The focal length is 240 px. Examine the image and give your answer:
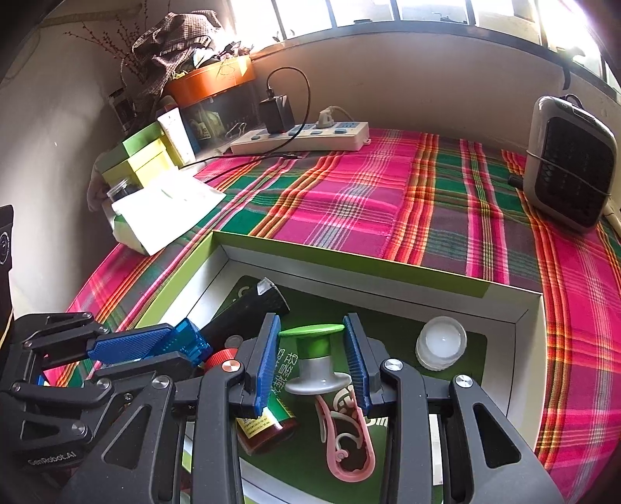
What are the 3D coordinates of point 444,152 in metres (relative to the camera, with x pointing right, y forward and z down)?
(0.197, 0.283, -0.157)

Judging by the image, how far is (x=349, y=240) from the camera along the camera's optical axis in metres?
0.20

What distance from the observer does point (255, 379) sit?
0.07 metres

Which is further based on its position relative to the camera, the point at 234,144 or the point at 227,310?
the point at 234,144

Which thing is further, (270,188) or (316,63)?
(316,63)

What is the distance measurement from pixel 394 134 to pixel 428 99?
111 millimetres

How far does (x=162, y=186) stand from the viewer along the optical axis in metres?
0.29

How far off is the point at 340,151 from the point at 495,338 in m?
0.31

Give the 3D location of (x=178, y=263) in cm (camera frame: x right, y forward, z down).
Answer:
(-14.1, 23.1, 0.4)

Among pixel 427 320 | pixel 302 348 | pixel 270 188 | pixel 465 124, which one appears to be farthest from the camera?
pixel 465 124

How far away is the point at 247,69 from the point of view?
0.45m

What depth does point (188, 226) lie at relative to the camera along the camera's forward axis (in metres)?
0.27

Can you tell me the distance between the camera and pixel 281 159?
352 millimetres

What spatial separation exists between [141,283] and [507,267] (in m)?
0.36

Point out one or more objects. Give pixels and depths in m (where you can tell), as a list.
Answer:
- pink clip (349, 446): 0.087 m
- white round cap (441, 345): 0.104 m
- red cap (219, 358)
- black torch (248, 314): 0.136 m
- box (349, 260): 0.142 m

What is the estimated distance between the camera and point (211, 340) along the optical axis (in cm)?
12.8

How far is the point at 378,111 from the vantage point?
1.324 feet

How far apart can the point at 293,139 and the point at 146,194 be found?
242 mm
